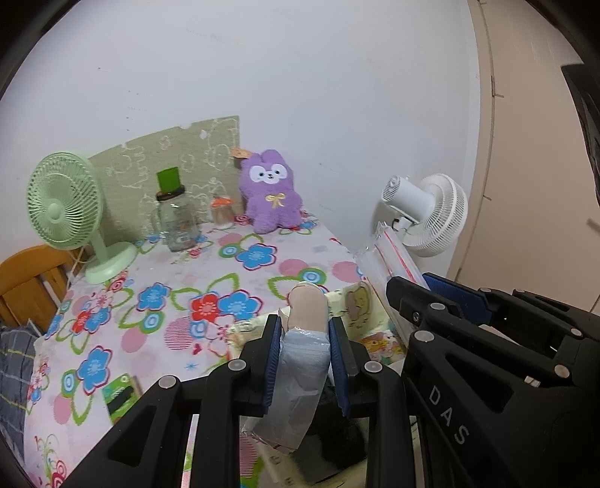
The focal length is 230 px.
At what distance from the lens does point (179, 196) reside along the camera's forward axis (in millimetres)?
430

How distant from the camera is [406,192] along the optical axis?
0.59 meters

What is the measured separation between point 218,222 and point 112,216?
335 mm

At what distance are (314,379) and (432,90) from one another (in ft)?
3.28

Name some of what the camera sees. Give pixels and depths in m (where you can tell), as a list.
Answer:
- small orange-capped jar (221, 214): 0.537 m
- green lid (168, 179): 0.404 m
- green desk fan (63, 202)
- flowered tablecloth (157, 300): 0.346 m
- bags (386, 247): 0.140 m
- green card (120, 394)

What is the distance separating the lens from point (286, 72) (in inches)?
18.08

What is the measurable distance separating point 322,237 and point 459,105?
36.04 inches

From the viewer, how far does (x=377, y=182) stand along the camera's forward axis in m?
0.74

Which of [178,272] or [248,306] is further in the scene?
[178,272]

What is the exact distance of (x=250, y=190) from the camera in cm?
51.6

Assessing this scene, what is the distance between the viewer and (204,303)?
0.34 meters

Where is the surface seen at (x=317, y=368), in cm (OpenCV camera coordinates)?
(0.7, 4.9, 10.0)

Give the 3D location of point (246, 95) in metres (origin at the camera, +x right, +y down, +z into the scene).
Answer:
(-0.143, -0.426, 0.466)

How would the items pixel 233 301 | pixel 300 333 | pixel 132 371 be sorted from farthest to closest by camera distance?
pixel 233 301 > pixel 132 371 > pixel 300 333

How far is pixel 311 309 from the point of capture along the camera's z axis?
4.60 inches

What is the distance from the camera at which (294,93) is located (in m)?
0.50

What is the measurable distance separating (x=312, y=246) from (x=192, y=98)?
48.0cm

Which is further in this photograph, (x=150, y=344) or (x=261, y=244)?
(x=261, y=244)
